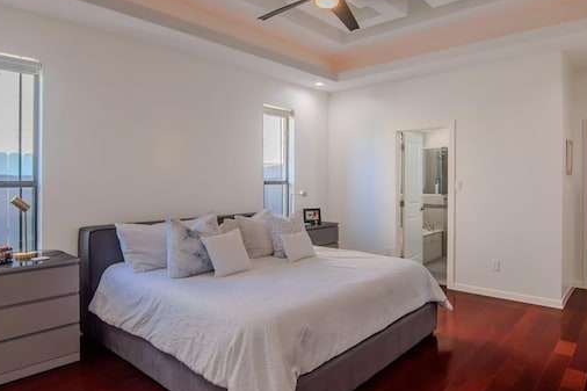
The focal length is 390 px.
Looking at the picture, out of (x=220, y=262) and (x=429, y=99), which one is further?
(x=429, y=99)

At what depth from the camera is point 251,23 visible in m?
4.18

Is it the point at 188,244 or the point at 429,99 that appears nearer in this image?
the point at 188,244

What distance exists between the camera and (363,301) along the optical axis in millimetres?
2626

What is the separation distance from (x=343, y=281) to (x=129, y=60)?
287cm

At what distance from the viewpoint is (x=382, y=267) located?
3.18m

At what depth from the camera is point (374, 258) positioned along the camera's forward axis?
11.6ft

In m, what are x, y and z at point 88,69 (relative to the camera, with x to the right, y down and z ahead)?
(-1.80, -1.12, 3.56)

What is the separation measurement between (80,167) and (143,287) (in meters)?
1.36

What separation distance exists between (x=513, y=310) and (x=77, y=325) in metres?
3.96

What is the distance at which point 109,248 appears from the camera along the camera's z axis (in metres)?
3.47

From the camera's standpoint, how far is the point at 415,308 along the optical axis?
3.09 meters

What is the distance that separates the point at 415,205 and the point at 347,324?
3.61 metres

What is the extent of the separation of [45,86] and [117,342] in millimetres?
2142

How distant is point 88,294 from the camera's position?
11.2 feet

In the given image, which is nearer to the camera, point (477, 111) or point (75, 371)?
point (75, 371)

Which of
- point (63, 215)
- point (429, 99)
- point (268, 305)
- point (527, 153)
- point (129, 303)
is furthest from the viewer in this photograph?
point (429, 99)

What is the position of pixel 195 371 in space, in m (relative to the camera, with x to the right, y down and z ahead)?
(-0.54, 0.97, 2.25)

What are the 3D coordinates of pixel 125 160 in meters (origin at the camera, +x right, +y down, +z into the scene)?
(-1.57, -0.33, 3.82)

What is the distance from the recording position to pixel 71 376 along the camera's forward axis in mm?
2876

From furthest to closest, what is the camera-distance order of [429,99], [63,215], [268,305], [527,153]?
[429,99] → [527,153] → [63,215] → [268,305]

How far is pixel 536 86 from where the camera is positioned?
4.00 m

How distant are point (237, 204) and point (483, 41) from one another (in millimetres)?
3282
